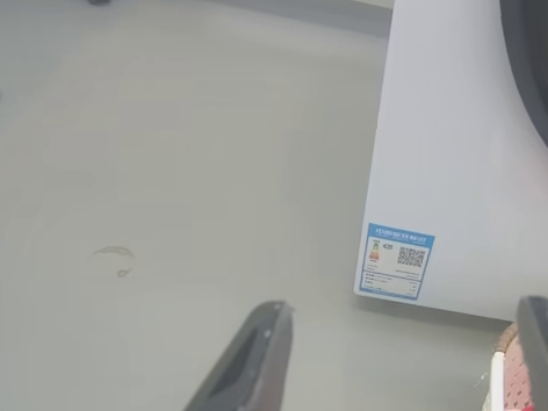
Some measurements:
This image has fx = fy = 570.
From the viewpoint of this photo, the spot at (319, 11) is 1189 mm away.
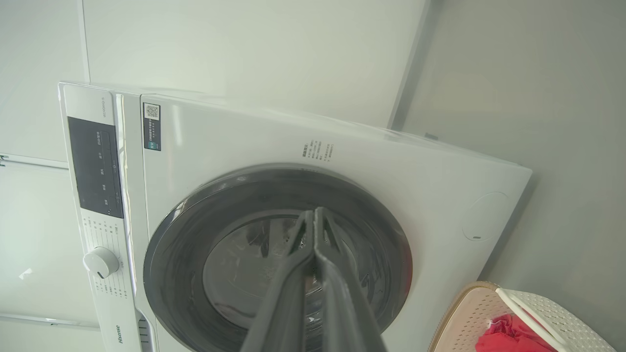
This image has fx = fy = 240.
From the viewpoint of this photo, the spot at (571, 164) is 382 mm away.
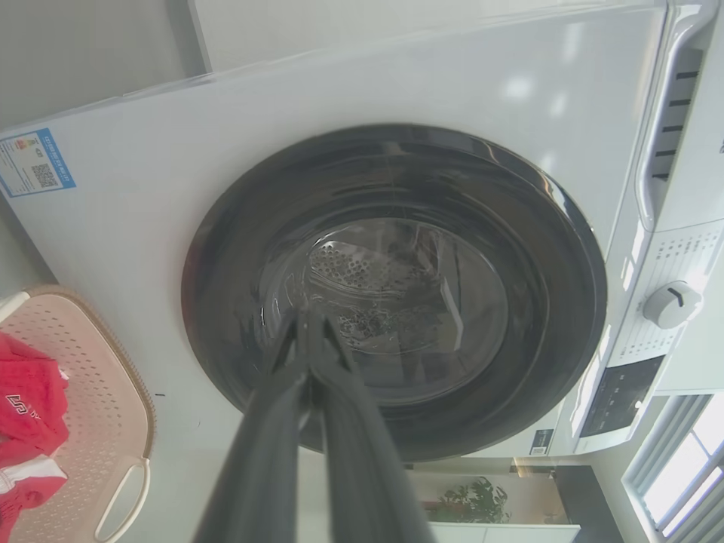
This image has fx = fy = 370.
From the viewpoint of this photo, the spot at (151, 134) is 364 mm away.
